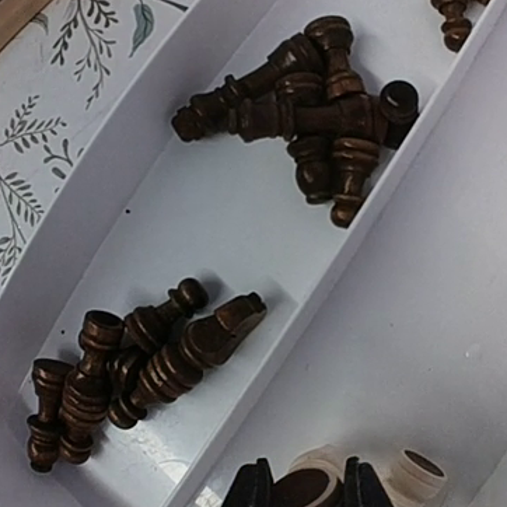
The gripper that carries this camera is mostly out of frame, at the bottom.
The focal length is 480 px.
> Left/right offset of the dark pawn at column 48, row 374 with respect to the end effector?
8.7 centimetres left
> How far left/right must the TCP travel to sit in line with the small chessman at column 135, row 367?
5.3 centimetres left
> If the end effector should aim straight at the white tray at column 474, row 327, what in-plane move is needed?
5.3 centimetres right / 0.2 centimetres up
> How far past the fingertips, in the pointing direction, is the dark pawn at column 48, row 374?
4.8 centimetres
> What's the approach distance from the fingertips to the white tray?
5.4 centimetres
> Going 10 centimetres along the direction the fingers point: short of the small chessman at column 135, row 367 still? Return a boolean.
false
